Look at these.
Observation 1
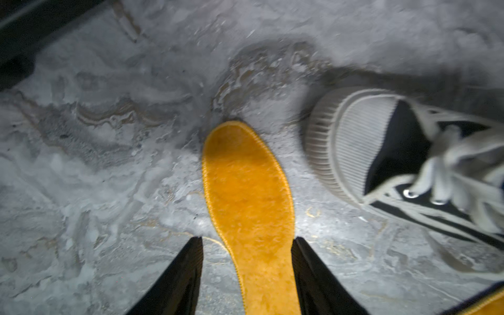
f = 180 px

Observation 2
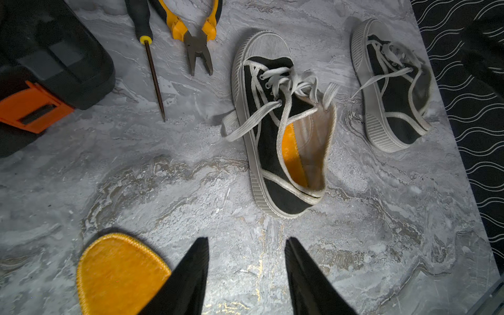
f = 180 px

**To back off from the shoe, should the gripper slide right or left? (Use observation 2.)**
Left

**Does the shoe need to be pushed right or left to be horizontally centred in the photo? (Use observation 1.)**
Left

